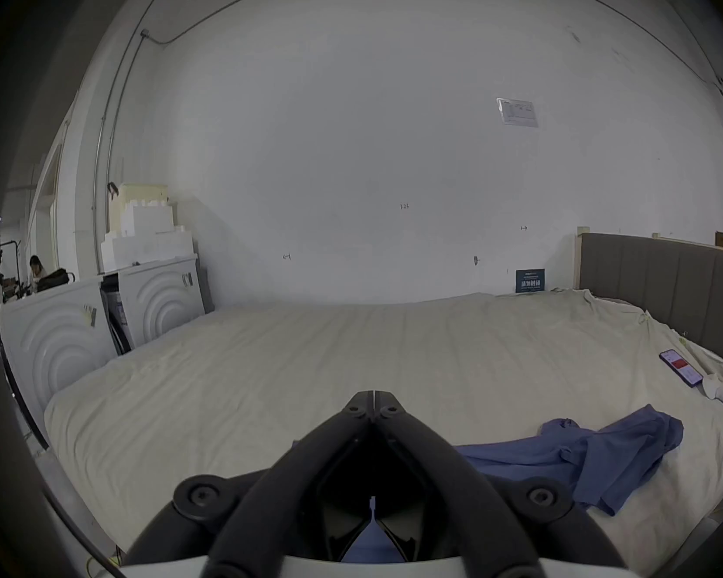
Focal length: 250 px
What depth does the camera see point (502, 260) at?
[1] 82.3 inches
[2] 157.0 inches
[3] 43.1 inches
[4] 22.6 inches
3
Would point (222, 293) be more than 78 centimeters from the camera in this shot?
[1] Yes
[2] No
1
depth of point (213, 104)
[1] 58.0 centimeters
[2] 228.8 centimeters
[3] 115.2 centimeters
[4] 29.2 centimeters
3
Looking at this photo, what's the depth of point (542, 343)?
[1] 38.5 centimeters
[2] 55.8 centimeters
2
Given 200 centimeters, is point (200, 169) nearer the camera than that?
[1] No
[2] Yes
2
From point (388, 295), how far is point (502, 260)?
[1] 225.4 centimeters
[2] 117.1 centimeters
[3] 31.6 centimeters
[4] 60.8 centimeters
4
